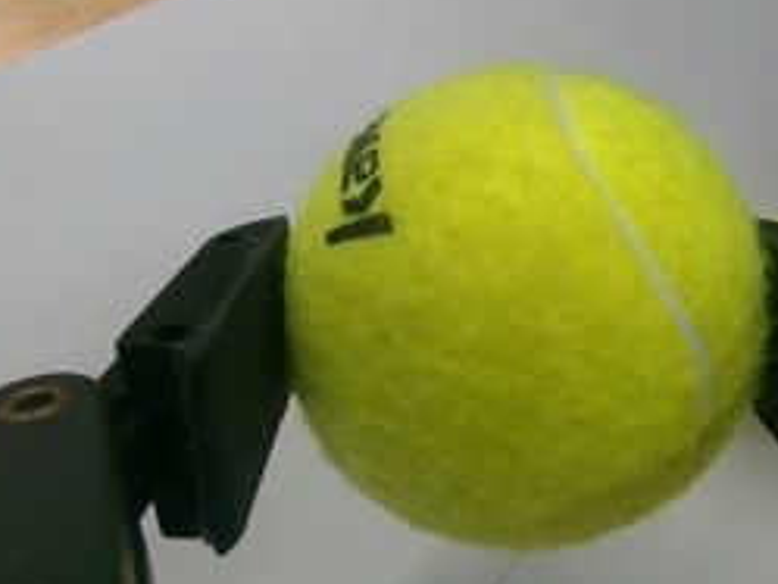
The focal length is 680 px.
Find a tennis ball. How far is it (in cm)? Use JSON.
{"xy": [523, 292], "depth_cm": 7.8}
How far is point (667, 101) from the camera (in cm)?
33.9
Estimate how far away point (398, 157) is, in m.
0.09
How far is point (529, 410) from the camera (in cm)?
8.0
